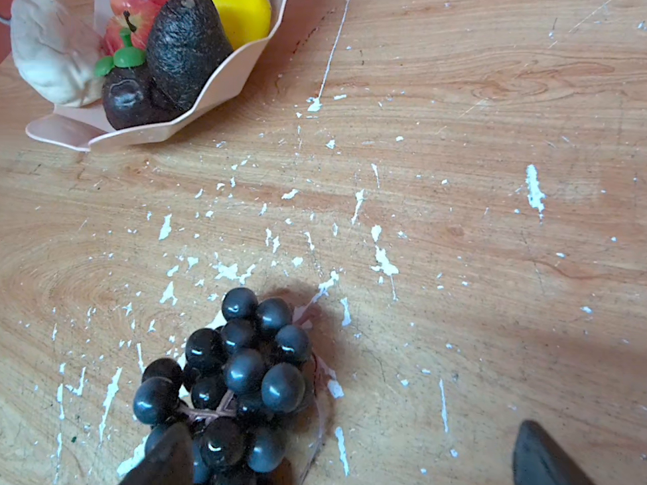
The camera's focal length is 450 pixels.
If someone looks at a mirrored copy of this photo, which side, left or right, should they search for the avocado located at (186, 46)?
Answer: right
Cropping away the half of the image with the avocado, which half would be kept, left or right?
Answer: right
